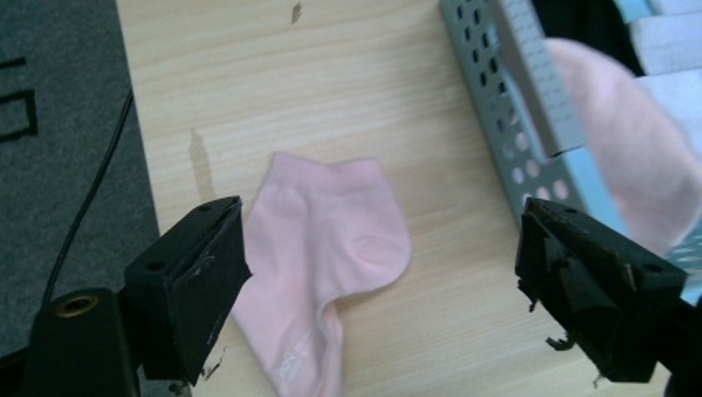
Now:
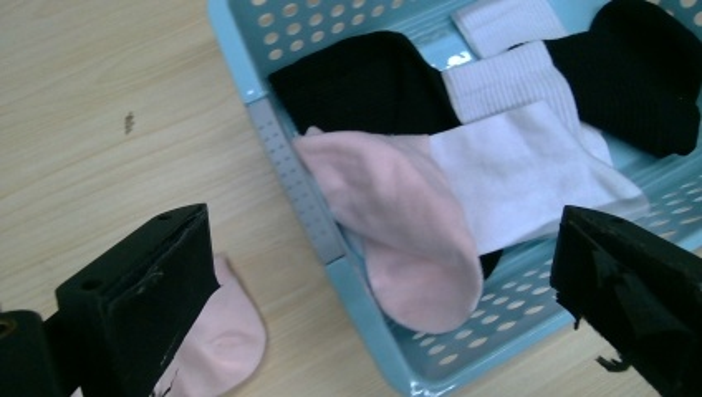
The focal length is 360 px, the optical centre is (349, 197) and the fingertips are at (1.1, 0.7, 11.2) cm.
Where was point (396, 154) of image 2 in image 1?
[622, 71]
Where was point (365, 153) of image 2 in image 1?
[586, 62]
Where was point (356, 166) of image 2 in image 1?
[572, 77]
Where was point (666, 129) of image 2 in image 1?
out of view
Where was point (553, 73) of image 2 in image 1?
out of view
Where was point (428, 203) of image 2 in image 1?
[657, 122]
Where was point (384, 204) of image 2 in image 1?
[597, 120]
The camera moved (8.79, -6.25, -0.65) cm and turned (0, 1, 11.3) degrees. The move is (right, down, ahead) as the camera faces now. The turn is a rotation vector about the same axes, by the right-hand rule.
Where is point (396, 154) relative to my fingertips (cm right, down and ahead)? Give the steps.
In image 1: (622, 71)
Lens distortion: small
Corrected for the turn = (622, 71) rotated by (0, -1, -11.3) degrees = (583, 23)
Disparity in x = 583 - 396 = 187 px
Pixels from centre = 583 - 349 = 234 px
Depth = (focal length * move right - pixels from centre * move ahead) / disparity = (360 * 8.79 - 234 * (-0.65)) / 187 = (3164.4 - (-152.1)) / 187 = 3316.5 / 187 = 17.7 cm
Right of the camera = (x - centre x) * depth / focal length = (396 - 349) * 17.7 / 360 = 2.3 cm
Down from the camera = (y - centre y) * depth / focal length = (154 - 197) * 17.7 / 360 = -2.1 cm
From the fingertips = (right, down, depth) - fingertips = (2.3, -2.1, 17.7) - (1.1, 0.7, 11.2) = (1.2, -2.8, 6.5) cm
Between the fingers? no
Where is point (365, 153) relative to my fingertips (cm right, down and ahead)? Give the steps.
In image 1: (586, 62)
Lens distortion: small
Corrected for the turn = (586, 62) rotated by (0, -1, -11.3) degrees = (547, 21)
Disparity in x = 547 - 365 = 182 px
Pixels from centre = 547 - 349 = 198 px
Depth = (focal length * move right - pixels from centre * move ahead) / disparity = (360 * 8.79 - 198 * (-0.65)) / 182 = (3164.4 - (-128.7)) / 182 = 3293.1 / 182 = 18.1 cm
Right of the camera = (x - centre x) * depth / focal length = (365 - 349) * 18.1 / 360 = 0.8 cm
Down from the camera = (y - centre y) * depth / focal length = (153 - 197) * 18.1 / 360 = -2.2 cm
From the fingertips = (right, down, depth) - fingertips = (0.8, -2.2, 18.1) - (1.1, 0.7, 11.2) = (-0.3, -2.9, 6.9) cm
Between the fingers? no
